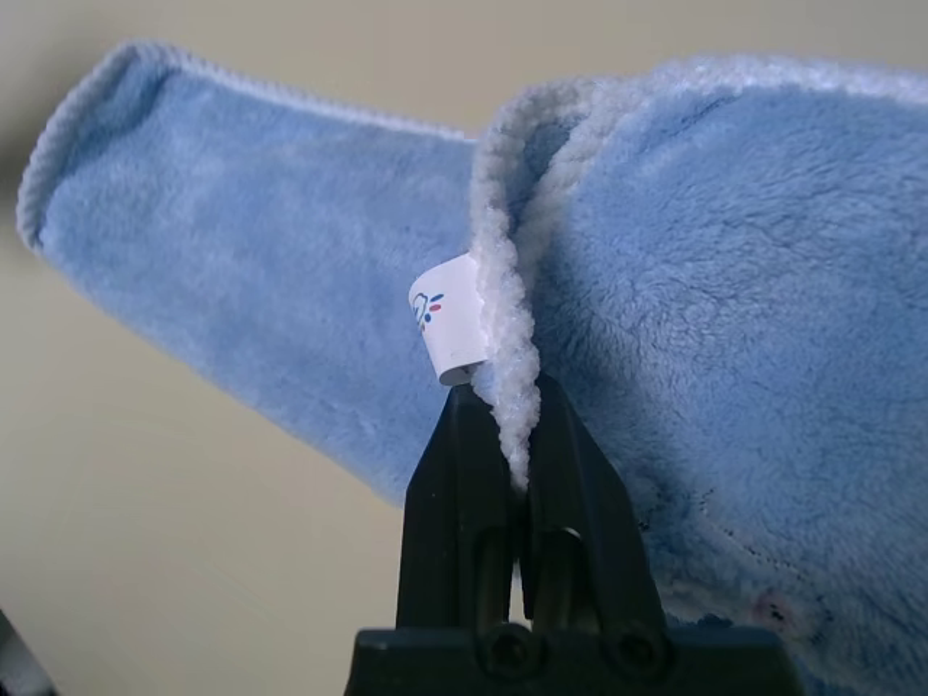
Which way must the towel at pixel (693,235) move to reach the small white label, left or right?

Left.

Is the small white label narrow enough for a 3.3 cm grip?

Yes.

